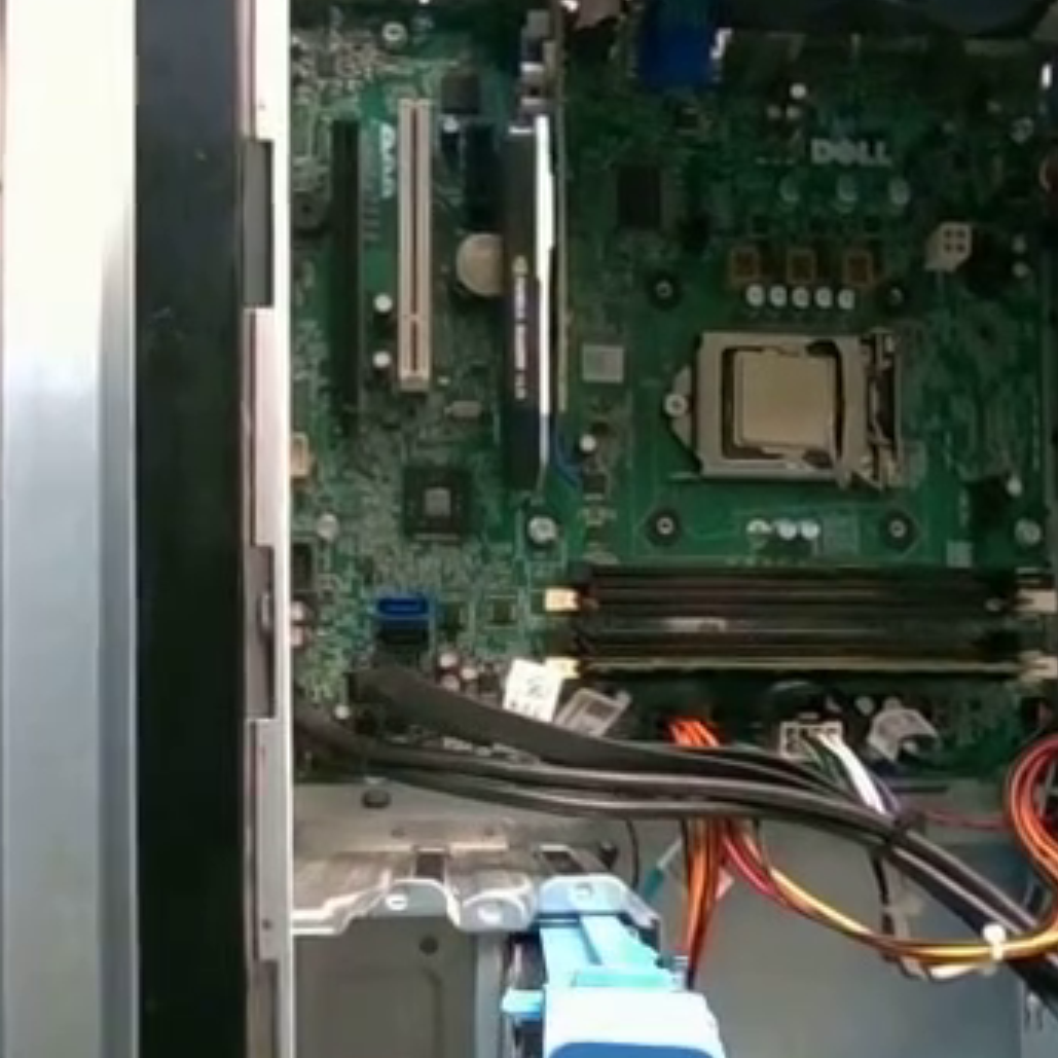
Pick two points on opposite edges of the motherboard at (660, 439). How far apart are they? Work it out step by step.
Actual size ≈ 19.9 cm
Endpoints: (642, 710), (684, 85)
Apparent size = √((684 - 642)² + (710 - 85)²) = 626 px
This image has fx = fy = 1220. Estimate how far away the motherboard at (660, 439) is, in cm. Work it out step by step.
Distance = focal length · actual size / apparent size = 1220 · 19.9 / 626 = 38.8 cm
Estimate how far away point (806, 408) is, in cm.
38.0
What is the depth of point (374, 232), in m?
0.37
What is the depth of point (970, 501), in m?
0.39
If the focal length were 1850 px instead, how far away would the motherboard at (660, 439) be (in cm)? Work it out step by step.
Distance = focal length · actual size / apparent size = 1850 · 19.9 / 626 = 58.8 cm
